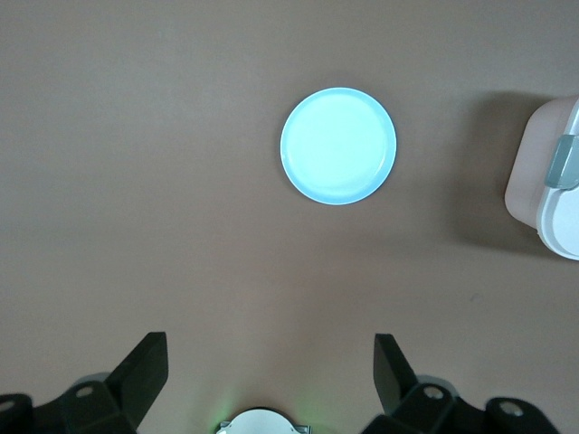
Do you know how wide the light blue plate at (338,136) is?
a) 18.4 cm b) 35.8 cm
a
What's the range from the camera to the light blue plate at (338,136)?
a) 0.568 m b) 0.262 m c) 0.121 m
a
